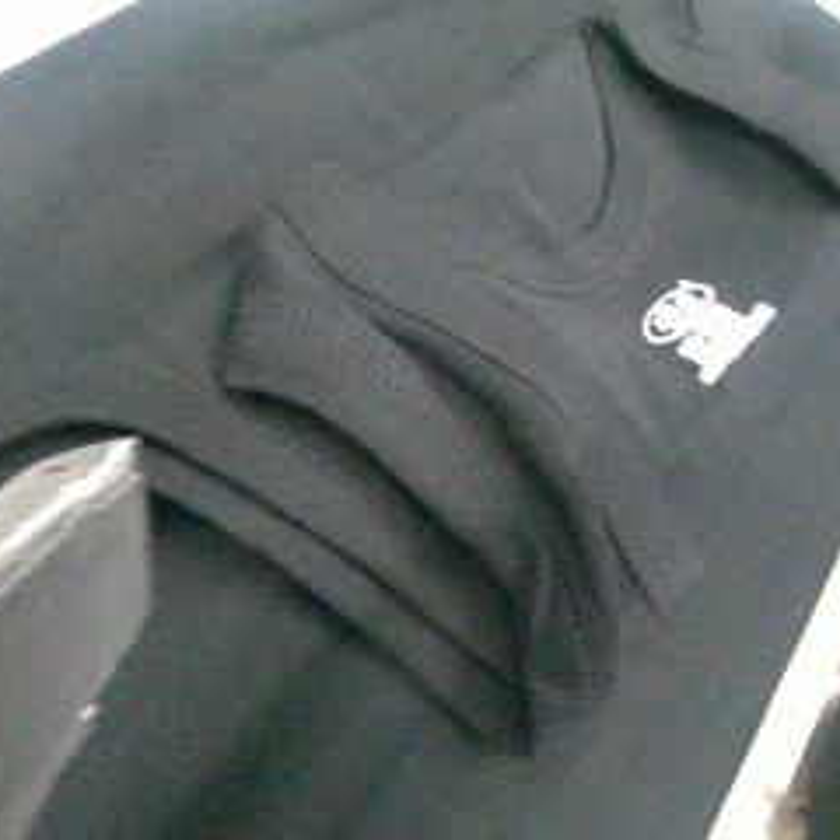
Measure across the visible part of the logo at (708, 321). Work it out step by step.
Actual size ≈ 2.6 cm
Endpoints: (671, 292), (745, 351)
Size in the image = √((745 - 671)² + (351 - 292)²) = 95 px
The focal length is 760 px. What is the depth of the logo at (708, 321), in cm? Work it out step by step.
Depth = focal length × actual size / size in the image = 760 × 2.6 / 95 = 20.8 cm
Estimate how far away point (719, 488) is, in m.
0.18
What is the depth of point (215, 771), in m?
0.13
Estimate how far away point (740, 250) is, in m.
0.21
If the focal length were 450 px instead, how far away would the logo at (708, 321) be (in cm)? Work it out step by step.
Depth = focal length × actual size / size in the image = 450 × 2.6 / 95 = 12.3 cm
